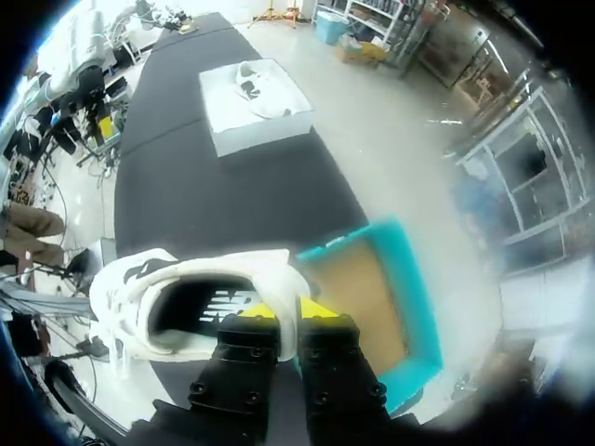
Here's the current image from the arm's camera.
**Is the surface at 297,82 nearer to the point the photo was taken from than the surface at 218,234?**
No

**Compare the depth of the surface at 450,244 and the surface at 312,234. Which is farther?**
The surface at 450,244

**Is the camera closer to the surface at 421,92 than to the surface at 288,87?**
No

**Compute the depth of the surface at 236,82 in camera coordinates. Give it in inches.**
22.3 inches

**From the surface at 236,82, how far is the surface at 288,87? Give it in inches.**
8.6 inches

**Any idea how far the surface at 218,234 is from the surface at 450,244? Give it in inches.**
77.0 inches

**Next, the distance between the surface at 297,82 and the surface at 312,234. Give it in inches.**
84.0 inches

